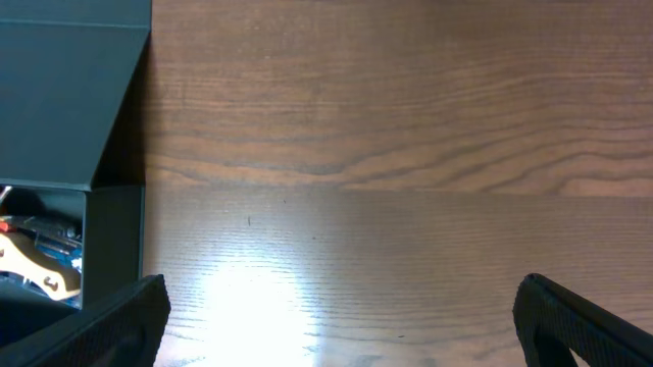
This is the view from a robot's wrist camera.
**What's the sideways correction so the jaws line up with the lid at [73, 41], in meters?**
0.26m left.

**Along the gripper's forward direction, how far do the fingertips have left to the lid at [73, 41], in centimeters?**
About 30cm along the axis.

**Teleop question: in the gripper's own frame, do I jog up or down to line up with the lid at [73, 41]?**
You'd move up.

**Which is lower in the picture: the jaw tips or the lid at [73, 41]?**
In the picture, the jaw tips appear lower than the lid at [73, 41].

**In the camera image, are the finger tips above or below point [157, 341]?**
The finger tips appear above point [157, 341] in the camera image.

